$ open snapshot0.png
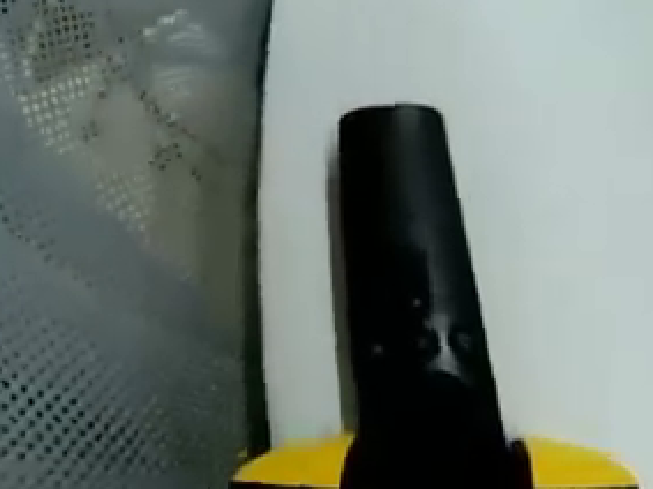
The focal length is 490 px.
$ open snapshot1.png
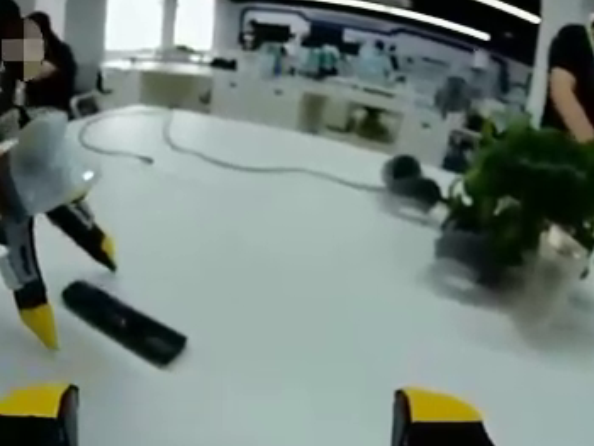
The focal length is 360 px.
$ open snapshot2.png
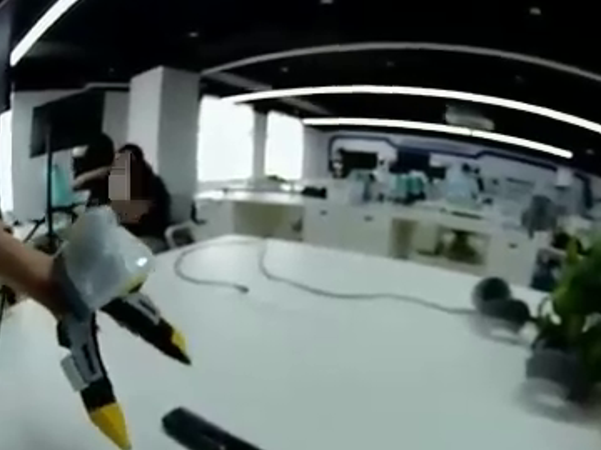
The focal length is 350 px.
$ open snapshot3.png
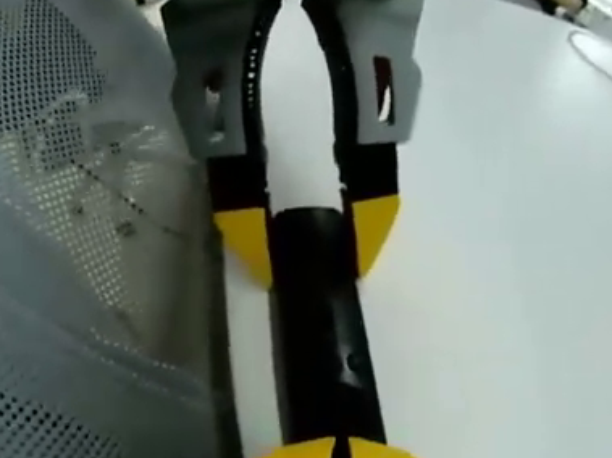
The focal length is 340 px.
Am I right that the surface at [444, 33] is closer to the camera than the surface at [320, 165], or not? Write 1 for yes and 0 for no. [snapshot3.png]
0

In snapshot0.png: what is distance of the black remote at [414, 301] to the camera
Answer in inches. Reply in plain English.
By my estimate, the black remote at [414, 301] is 5.0 in from the camera.

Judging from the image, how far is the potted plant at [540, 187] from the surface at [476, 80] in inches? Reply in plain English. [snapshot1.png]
The actual distance between the potted plant at [540, 187] and the surface at [476, 80] is close to 160.0 in.

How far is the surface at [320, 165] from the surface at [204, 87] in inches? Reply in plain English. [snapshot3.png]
The actual distance between the surface at [320, 165] and the surface at [204, 87] is close to 4.6 in.

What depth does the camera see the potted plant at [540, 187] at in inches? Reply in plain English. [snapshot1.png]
Seen from the camera, the potted plant at [540, 187] lies at a depth of 17.3 in.

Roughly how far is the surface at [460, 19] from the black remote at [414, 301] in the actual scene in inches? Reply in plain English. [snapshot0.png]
The straight-line distance between the surface at [460, 19] and the black remote at [414, 301] is 5.7 in.

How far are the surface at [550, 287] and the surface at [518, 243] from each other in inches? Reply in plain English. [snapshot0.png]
A straight line from the surface at [550, 287] to the surface at [518, 243] would be 0.7 in long.

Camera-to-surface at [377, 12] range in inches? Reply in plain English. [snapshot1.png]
The depth of the surface at [377, 12] is 154.9 in.

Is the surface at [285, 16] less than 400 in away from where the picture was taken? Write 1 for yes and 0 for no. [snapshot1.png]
1

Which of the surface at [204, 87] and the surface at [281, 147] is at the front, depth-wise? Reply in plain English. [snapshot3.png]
Of the surface at [281, 147] and the surface at [204, 87], the one nearer the lens is the surface at [204, 87].

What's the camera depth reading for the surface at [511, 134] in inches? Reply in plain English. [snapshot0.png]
The camera sees the surface at [511, 134] at a depth of 6.6 in.

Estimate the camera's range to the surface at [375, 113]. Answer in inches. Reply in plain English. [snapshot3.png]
The z-distance from the camera to the surface at [375, 113] is 4.9 in.

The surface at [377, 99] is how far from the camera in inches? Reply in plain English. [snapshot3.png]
The distance between the lens and the surface at [377, 99] is 4.8 in.

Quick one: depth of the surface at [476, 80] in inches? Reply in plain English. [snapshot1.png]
The depth of the surface at [476, 80] is 145.0 in.

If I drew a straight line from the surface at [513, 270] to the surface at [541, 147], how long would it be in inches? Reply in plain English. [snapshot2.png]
The distance from the surface at [513, 270] to the surface at [541, 147] is 101.1 in.

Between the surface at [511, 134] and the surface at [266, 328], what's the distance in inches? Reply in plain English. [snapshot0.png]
Between the surface at [511, 134] and the surface at [266, 328], the distance is 4.4 in.

